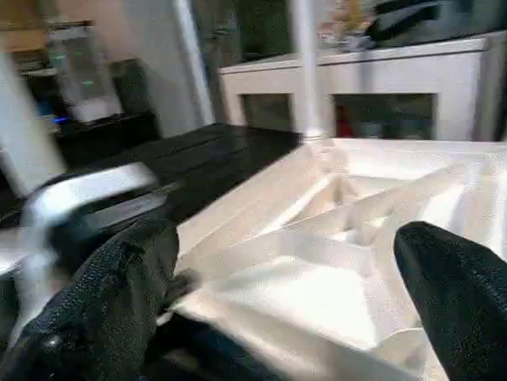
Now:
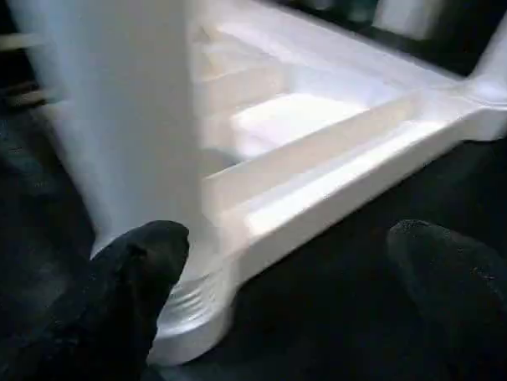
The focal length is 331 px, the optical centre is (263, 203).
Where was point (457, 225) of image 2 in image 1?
out of view
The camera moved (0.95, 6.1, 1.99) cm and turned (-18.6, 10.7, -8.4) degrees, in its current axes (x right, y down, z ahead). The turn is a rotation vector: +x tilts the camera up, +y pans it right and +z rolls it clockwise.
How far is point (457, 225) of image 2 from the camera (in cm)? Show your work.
Match in image 1: out of view, so can't triangulate
Depth ≈ 23.4 cm
